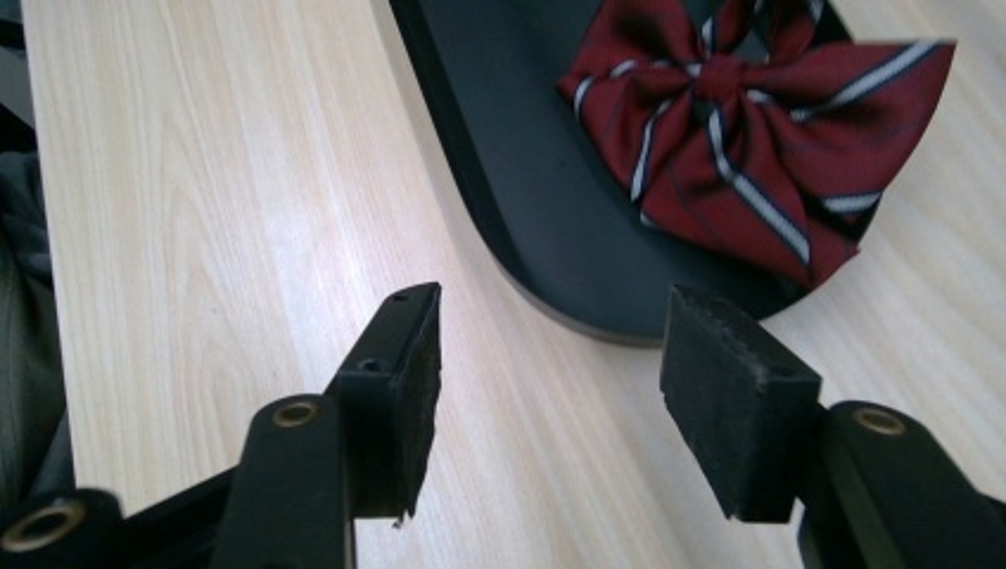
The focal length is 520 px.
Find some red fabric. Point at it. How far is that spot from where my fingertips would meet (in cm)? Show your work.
Where the fingertips would meet: at (543, 314), depth ≈ 11.2 cm
Red fabric: at (755, 150), depth ≈ 17.3 cm
Ahead = object depth - fingertip depth = 17.3 - 11.2 = 6.1 cm
Right of the fingertips ≈ 7.7 cm
Down from the fingertips ≈ -5.2 cm
Total distance = √(ahead² + right² + down²) = √(6.1² + 7.7² + (-5.2)²) = 11.1 cm
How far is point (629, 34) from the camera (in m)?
0.208
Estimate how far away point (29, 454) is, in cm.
31.2
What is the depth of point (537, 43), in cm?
23.9
